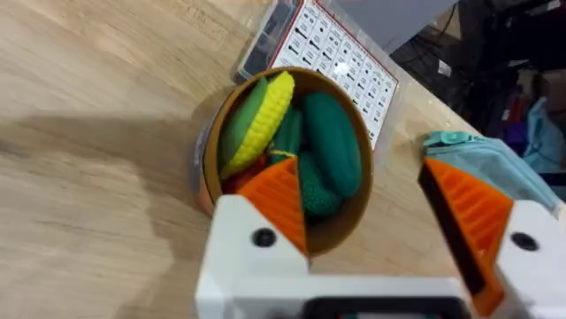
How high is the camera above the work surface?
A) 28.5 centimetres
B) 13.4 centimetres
A
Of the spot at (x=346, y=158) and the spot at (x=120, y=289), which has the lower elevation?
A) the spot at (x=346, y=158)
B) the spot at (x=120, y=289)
B
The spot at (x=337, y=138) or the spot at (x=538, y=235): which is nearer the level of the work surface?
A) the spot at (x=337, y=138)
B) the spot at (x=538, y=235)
A
